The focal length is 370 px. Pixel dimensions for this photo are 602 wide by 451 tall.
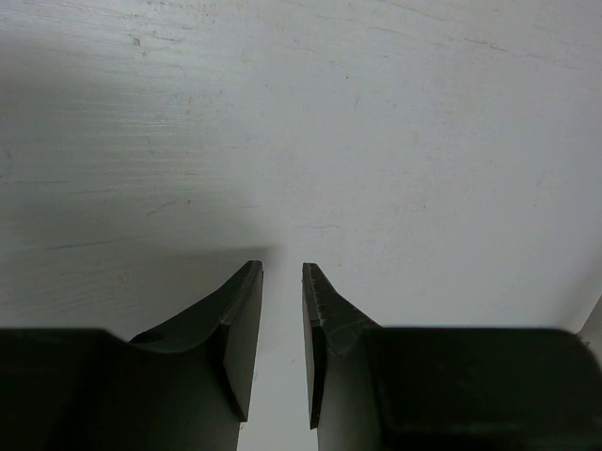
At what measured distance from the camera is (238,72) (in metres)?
0.123

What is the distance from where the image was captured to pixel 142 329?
147 mm

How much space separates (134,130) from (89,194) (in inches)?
0.96

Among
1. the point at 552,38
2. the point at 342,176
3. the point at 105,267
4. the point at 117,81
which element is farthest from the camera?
the point at 552,38

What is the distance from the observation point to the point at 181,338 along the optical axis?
73mm

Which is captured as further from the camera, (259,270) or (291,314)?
(291,314)

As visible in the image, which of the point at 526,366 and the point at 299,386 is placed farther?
the point at 299,386

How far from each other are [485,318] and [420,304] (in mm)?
131

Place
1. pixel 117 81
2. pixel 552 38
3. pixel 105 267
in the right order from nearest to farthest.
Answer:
pixel 117 81
pixel 105 267
pixel 552 38

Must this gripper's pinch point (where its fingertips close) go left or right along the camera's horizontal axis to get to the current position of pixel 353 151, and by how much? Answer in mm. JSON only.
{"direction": "right", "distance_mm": 32}

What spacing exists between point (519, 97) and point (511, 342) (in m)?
0.237

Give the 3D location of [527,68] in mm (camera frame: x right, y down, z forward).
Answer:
(135, -93, 211)

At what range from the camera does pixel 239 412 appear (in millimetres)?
106

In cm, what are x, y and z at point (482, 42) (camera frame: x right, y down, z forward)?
(9.3, -9.3, 18.1)

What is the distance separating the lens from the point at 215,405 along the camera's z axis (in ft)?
0.255

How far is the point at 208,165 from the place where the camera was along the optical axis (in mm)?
132

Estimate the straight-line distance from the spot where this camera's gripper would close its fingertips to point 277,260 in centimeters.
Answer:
2.0

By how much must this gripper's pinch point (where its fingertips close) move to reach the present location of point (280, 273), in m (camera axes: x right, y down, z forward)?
(-0.001, 0.004, 0.025)

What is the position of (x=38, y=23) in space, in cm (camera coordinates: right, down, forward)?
(-6.5, -5.2, 9.2)

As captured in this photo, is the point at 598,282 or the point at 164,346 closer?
the point at 164,346

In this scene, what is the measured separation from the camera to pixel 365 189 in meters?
0.181

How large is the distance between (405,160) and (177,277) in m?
0.124

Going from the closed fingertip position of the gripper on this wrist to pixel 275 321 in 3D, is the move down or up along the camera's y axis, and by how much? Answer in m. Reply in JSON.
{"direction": "down", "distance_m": 0.030}

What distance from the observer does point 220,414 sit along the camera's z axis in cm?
8.2

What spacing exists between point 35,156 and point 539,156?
302 millimetres

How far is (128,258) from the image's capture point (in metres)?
0.131

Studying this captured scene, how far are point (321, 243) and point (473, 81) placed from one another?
11.6cm
